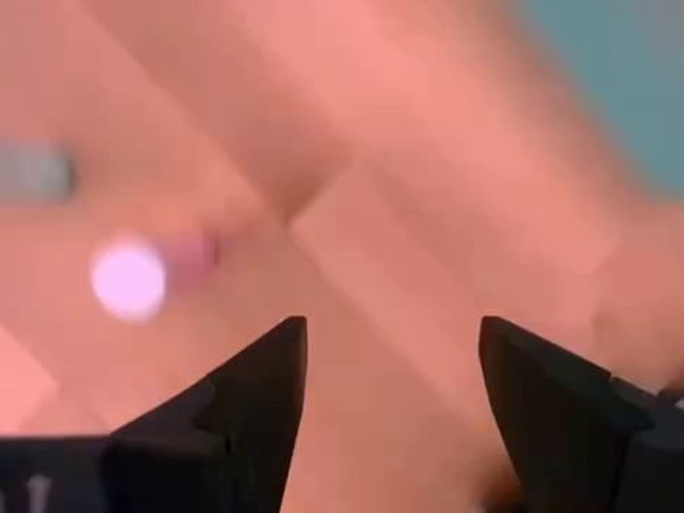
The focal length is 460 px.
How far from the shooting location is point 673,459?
0.05 metres

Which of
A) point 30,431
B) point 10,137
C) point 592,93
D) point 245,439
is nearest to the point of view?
point 245,439

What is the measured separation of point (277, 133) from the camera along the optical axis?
0.20m

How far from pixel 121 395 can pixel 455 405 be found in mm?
163

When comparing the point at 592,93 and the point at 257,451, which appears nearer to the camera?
the point at 257,451

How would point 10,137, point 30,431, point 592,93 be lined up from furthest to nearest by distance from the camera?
point 30,431
point 10,137
point 592,93

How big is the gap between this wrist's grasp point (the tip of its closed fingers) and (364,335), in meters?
0.11

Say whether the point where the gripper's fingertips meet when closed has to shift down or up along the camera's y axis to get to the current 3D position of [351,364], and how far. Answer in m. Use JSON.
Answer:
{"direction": "down", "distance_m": 0.032}

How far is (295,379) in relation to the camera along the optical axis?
0.09 metres

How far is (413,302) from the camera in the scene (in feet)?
0.69

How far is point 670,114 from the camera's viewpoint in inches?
7.33

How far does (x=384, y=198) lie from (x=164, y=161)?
0.10 m

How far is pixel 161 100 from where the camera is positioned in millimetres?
204

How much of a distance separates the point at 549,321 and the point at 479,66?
116mm

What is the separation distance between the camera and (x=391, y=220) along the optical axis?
0.20 metres

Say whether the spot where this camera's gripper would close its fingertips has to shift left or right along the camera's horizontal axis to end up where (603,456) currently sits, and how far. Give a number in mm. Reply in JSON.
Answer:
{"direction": "right", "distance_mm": 24}

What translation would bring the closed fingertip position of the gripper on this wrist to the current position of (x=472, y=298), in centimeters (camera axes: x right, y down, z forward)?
(4.4, 0.0, 9.8)

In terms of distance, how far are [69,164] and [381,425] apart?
186 mm

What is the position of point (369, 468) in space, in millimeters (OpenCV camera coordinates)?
(14, 104, 225)

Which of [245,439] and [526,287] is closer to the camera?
[245,439]

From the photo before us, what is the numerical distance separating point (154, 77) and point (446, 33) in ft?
0.41

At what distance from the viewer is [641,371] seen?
20.5cm

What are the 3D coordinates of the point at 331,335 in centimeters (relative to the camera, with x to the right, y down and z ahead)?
(-0.5, 3.7, 21.5)

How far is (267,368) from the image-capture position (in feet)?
0.25

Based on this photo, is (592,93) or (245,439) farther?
(592,93)

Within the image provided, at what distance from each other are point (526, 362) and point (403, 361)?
0.13 m

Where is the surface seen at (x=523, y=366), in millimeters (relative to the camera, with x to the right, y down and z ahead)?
(36, 22, 90)
